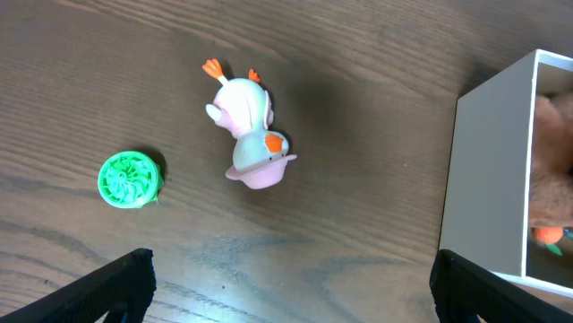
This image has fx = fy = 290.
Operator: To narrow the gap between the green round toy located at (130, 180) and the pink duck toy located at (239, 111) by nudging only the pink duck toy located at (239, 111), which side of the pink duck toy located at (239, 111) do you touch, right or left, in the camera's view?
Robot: right
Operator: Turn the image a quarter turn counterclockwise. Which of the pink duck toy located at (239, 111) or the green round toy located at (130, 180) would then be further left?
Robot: the pink duck toy
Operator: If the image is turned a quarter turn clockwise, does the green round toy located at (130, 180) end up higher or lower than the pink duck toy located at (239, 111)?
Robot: higher
